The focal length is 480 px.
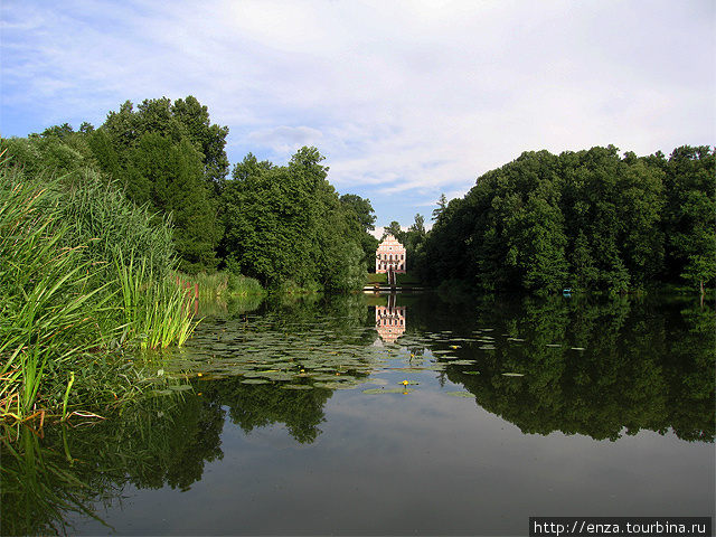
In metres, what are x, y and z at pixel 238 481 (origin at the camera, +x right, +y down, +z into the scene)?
(-0.85, 1.53, 3.47)

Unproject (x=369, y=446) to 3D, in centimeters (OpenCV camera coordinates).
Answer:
(10, 154, 420)

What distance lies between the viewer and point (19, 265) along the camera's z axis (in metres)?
4.69

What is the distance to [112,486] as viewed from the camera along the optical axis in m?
3.45

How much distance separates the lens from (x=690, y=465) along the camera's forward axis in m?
3.78

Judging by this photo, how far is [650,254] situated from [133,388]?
38.5 m

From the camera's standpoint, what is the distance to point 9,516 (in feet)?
9.78

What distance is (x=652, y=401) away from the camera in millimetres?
5570

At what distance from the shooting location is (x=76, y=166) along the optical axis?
2436 centimetres

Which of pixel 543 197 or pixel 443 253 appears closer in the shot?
pixel 543 197

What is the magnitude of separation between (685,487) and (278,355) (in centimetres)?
610

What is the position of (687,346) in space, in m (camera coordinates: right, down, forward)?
(6.53, 1.54, 9.61)

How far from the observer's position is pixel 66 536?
282 cm

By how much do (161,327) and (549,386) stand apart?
6.08 metres

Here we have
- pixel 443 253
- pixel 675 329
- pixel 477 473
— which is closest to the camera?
pixel 477 473

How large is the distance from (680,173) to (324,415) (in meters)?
42.0

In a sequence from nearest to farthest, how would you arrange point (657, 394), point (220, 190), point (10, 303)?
point (10, 303) < point (657, 394) < point (220, 190)

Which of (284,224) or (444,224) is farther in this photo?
(444,224)

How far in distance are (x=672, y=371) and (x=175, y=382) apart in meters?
7.07

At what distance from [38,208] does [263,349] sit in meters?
4.23

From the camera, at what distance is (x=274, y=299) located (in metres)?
29.2

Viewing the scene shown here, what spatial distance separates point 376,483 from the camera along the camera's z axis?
136 inches

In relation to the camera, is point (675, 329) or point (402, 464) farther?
point (675, 329)
